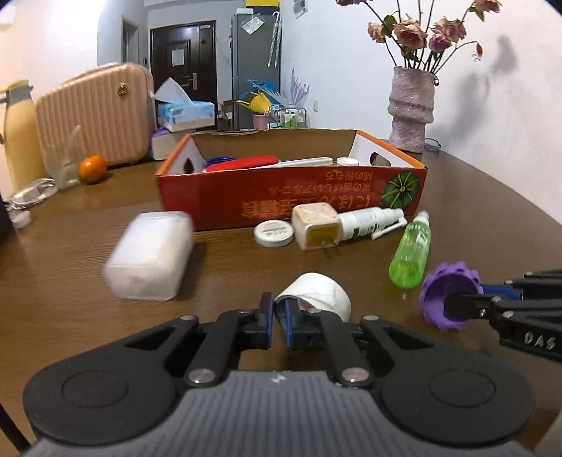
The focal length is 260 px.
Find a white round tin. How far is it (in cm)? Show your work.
Position in the image: (274, 234)
Opposite edges: (253, 233), (293, 233)
Apparent size = 293 − 253 = 40 px
True size ≈ 4.1 cm
Distance = focal length × true size ÷ apparent size = 260 × 4.1 ÷ 40 = 26.6 cm
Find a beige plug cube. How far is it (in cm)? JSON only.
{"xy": [316, 227], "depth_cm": 24.7}
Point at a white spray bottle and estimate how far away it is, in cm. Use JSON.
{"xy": [372, 220], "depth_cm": 27.0}
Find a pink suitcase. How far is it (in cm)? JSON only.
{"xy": [95, 116], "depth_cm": 42.0}
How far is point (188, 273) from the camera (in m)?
0.229
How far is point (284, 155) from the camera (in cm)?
47.5
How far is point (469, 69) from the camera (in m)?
0.507
